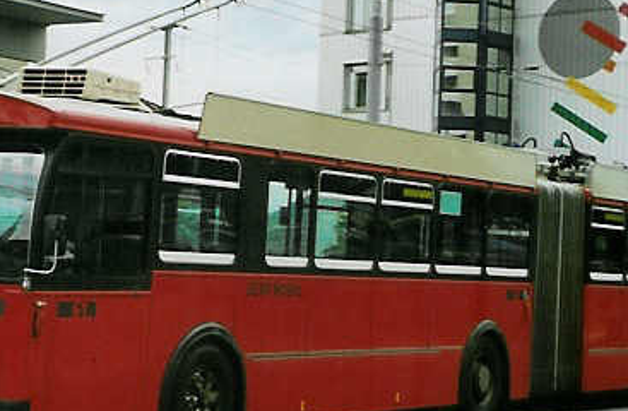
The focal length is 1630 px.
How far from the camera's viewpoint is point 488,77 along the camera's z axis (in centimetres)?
5264

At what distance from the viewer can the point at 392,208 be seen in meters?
16.5

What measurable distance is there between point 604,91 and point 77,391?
30571 mm

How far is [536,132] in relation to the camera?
2121 inches

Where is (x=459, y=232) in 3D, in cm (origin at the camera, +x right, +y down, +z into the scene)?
(156, 28, 1766)

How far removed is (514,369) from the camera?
18.9 meters

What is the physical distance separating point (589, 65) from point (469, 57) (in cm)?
2268

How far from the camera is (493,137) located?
53.0 m

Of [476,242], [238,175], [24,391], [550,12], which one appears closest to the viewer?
[24,391]

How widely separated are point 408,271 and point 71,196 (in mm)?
5281

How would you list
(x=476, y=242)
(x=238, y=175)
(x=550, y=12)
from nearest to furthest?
(x=238, y=175)
(x=476, y=242)
(x=550, y=12)

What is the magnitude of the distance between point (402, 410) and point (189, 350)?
178 inches

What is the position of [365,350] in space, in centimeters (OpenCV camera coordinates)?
(50, 141, 1606)

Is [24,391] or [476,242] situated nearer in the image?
[24,391]

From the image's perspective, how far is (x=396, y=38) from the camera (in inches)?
2256

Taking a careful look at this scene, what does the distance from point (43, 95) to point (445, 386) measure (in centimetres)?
652

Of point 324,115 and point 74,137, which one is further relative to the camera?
point 324,115

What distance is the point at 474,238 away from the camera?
17976mm

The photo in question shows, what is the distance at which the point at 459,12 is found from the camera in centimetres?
5302

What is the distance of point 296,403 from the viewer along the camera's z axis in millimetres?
14973

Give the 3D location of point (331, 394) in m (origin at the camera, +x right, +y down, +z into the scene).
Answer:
(0.16, 1.79, 15.53)

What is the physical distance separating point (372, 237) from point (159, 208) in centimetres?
347
